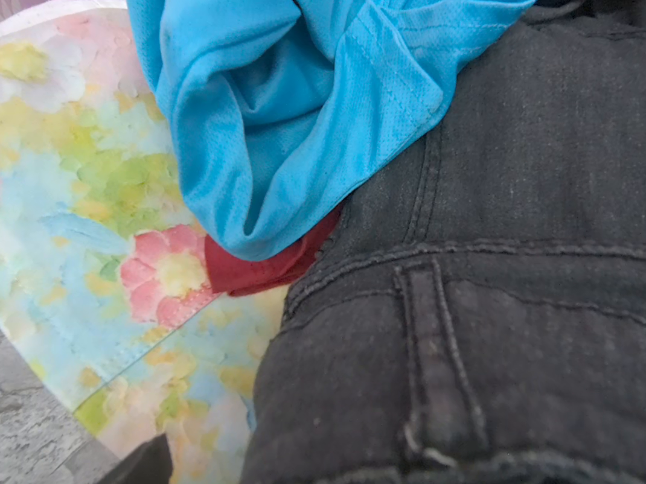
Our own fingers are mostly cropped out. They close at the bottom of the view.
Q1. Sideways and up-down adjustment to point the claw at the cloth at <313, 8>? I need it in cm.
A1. 1.8 centimetres to the left, then 8.8 centimetres up

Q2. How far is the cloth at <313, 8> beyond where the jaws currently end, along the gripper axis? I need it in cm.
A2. 10.9 centimetres

